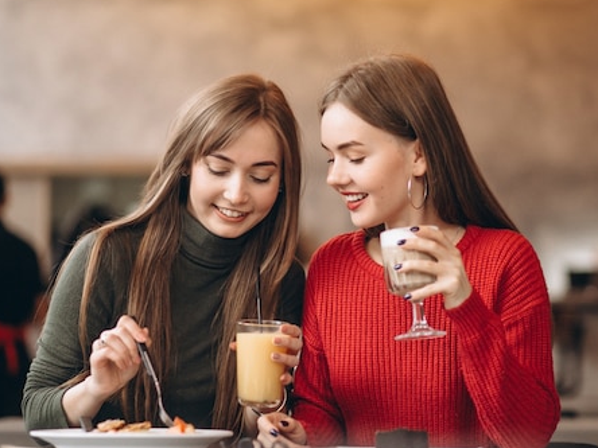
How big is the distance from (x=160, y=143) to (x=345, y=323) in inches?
260

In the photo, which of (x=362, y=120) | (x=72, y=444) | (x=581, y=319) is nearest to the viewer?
(x=72, y=444)

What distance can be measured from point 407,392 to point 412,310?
0.16 meters

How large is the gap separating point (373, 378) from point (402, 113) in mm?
521

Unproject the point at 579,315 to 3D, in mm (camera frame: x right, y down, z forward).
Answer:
(1833, 598, 8056)

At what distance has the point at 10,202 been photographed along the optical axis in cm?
899

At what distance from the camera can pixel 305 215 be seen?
8.82 meters

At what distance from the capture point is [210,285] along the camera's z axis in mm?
2598

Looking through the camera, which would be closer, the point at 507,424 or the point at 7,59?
the point at 507,424

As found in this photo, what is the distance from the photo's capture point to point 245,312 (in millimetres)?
2543

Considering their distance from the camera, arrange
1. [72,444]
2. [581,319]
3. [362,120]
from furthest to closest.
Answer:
1. [581,319]
2. [362,120]
3. [72,444]

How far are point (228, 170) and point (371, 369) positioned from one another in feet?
1.59

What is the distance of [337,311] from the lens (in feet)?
8.25

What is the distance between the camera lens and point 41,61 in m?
8.99

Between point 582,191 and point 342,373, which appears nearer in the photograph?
point 342,373

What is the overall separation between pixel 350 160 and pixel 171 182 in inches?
16.0

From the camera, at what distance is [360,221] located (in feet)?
7.78

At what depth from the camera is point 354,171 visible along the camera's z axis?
7.73ft

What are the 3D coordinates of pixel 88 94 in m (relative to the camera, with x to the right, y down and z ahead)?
(-1.52, -0.93, 8.97)

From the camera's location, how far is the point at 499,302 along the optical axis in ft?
7.72

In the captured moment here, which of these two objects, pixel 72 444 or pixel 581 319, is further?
pixel 581 319

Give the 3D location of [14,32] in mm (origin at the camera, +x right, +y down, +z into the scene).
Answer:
(-2060, -1384, 9013)

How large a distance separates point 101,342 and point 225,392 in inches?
18.1
